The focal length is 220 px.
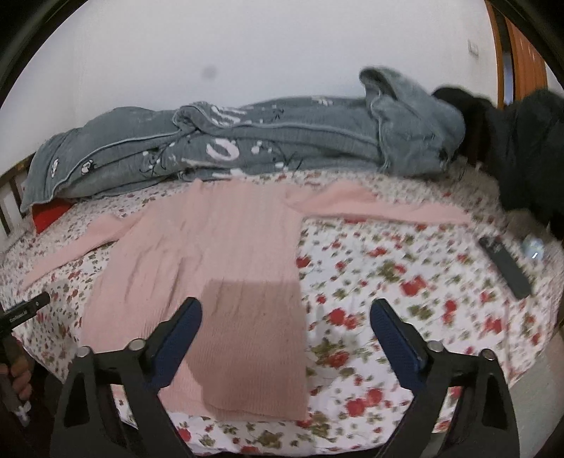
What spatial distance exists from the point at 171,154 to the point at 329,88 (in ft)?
2.190

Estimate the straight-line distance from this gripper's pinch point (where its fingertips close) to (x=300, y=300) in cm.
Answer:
10.5

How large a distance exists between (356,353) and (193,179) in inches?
23.97

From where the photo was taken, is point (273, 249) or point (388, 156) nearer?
point (273, 249)

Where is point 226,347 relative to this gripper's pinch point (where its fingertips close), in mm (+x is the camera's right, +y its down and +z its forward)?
(-61, 71, 65)

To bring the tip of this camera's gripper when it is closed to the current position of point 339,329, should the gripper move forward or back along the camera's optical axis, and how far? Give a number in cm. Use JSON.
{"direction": "forward", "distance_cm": 7.3}

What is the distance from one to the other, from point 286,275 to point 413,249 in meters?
0.189

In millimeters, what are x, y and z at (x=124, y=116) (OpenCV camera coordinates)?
(-589, -448, 526)

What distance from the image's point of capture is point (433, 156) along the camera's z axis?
0.479m

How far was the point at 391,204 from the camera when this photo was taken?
39.5 cm

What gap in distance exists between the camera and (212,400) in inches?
6.32

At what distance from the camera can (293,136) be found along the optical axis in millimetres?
540

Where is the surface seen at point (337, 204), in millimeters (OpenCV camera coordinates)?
(88, -61, 370)

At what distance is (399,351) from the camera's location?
7.1 cm

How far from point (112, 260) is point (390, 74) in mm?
888

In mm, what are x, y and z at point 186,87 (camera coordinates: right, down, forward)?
(-429, -653, 689)

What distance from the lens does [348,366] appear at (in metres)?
0.179

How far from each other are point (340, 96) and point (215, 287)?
2.914 feet

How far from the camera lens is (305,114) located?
563 millimetres

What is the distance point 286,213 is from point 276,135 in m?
0.293

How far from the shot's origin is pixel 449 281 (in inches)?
8.62

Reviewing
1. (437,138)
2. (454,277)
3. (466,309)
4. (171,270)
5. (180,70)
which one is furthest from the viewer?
(180,70)

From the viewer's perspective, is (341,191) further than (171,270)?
Yes

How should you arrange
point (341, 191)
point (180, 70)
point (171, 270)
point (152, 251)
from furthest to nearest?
1. point (180, 70)
2. point (341, 191)
3. point (152, 251)
4. point (171, 270)

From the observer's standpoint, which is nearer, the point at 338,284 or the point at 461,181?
the point at 338,284

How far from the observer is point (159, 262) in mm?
287

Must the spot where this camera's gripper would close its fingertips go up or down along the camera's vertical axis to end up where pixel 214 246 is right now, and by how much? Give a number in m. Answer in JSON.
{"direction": "up", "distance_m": 0.026}
